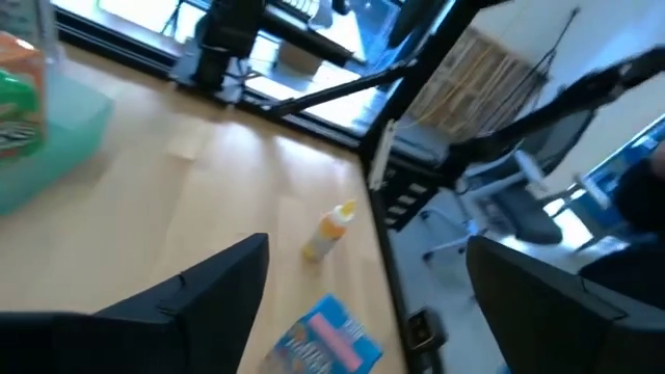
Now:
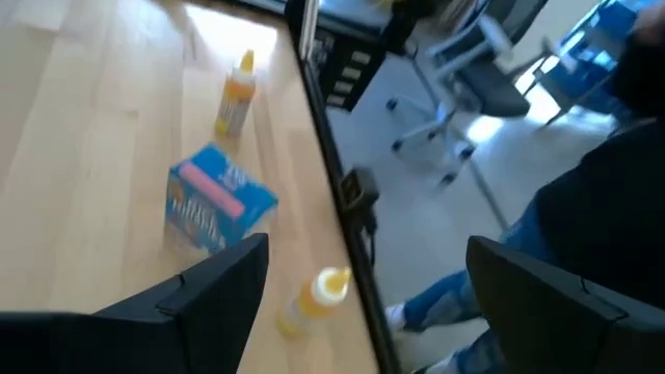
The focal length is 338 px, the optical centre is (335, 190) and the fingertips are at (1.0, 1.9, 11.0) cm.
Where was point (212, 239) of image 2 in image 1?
out of view
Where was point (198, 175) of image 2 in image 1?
[325, 325]
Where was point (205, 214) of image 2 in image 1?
[320, 359]
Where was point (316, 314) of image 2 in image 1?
out of view
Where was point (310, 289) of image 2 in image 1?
out of view
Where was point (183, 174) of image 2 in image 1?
[311, 322]
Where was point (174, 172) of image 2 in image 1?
[303, 320]
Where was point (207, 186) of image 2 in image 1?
[330, 337]
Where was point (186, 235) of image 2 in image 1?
[289, 369]
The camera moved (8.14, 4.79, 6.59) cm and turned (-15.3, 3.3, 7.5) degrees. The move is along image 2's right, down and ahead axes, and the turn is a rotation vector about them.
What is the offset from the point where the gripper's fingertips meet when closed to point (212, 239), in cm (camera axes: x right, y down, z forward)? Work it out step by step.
Match in image 1: out of view, so can't triangulate
Depth by eye ≈ 26.8 cm
Right of the camera = (x - centre x) * depth / focal length = (212 - 335) * 26.8 / 338 = -9.8 cm
Down from the camera = (y - centre y) * depth / focal length = (239 - 190) * 26.8 / 338 = 3.9 cm
Offset = (right, down, depth) - fingertips = (-9.8, 3.9, 26.8) - (1.0, 1.9, 11.0) = (-10.8, 2.0, 15.8) cm
Between the fingers? no
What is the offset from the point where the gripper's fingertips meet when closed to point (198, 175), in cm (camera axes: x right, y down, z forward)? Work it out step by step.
Match in image 1: (325, 325)
Lens distortion: small
With the camera's turn undone = (325, 325) rotated by (15.3, -3.3, -7.5) degrees = (318, 230)
Parallax in x = 318 - 198 = 120 px
Pixels from centre = 318 - 335 = -17 px
Depth = (focal length * move right - pixels from centre * move ahead) / parallax = (338 * 8.14 - (-17) * 6.59) / 120 = (2751.32 - (-112.03)) / 120 = 2863.35 / 120 = 23.9 cm
Right of the camera = (x - centre x) * depth / focal length = (198 - 335) * 23.9 / 338 = -9.7 cm
Down from the camera = (y - centre y) * depth / focal length = (175 - 190) * 23.9 / 338 = -1.1 cm
Offset = (right, down, depth) - fingertips = (-9.7, -1.1, 23.9) - (1.0, 1.9, 11.0) = (-10.7, -3.0, 12.9) cm
Between the fingers? no
